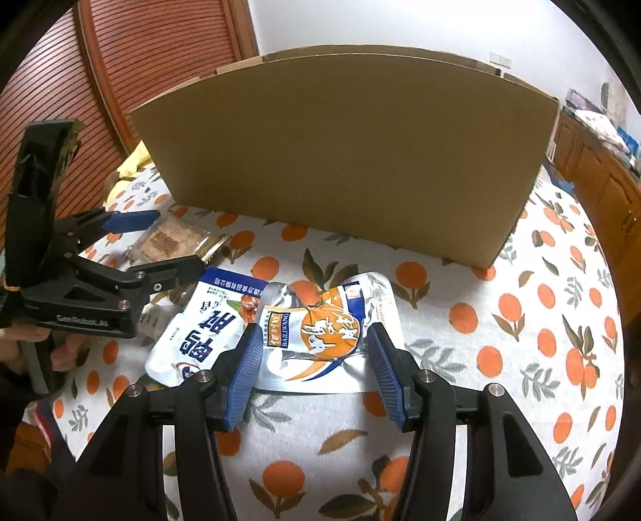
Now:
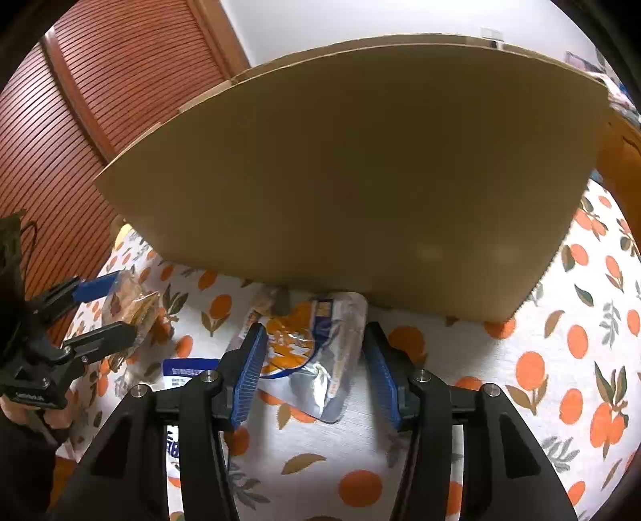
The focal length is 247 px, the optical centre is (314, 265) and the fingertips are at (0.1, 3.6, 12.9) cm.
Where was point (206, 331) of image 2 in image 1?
[228, 260]
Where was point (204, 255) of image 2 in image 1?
[227, 199]
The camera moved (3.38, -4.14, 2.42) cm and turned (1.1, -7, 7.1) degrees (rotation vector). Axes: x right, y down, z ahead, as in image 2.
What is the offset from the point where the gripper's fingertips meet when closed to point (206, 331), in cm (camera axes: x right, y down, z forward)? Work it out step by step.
Same point in image 1: (228, 260)
Lens distortion: too large to triangulate
Depth by eye ≈ 16.3 cm
Right of the camera ≈ -7.8 cm
Down from the camera ≈ 4.8 cm
From the fingertips = (right, down, depth) − fingertips = (-7.8, 4.8, 16.3) − (0.1, 3.6, 12.9) = (-7.9, 1.2, 3.4) cm
If I closed now, would that point be between the fingertips? no
